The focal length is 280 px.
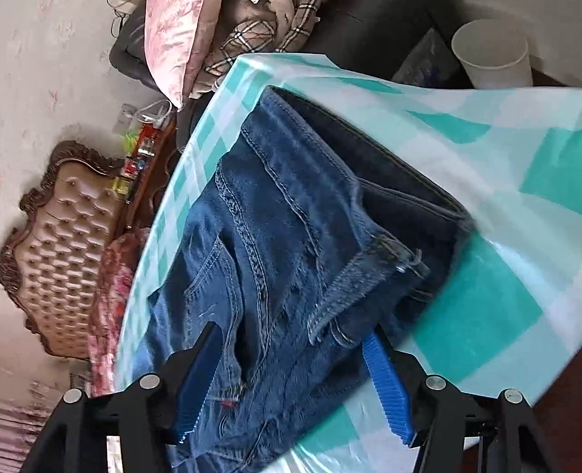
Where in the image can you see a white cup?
[492, 55]

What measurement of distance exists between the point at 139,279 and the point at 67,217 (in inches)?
47.97

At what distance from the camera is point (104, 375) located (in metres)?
1.34

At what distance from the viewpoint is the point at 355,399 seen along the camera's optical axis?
0.448 feet

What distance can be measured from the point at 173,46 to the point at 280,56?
34.8cm

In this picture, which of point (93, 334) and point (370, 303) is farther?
point (93, 334)

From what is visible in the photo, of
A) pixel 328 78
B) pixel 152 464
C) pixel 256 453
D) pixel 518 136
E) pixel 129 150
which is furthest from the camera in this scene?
pixel 129 150

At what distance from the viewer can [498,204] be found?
104 millimetres

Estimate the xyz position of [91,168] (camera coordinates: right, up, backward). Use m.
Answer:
(-1.103, 0.400, -1.243)

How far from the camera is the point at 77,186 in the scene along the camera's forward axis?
1249mm

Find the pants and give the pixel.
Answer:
[291,239]

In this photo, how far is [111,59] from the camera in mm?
933

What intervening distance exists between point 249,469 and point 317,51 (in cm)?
74.3

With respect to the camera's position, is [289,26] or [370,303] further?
[289,26]

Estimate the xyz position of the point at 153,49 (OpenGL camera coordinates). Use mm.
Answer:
(-358, 501, -554)

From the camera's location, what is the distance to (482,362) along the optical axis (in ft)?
0.30

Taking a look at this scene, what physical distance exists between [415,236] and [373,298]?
0.04 metres

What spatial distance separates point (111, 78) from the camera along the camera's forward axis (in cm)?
107.0

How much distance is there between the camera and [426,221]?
0.12 m
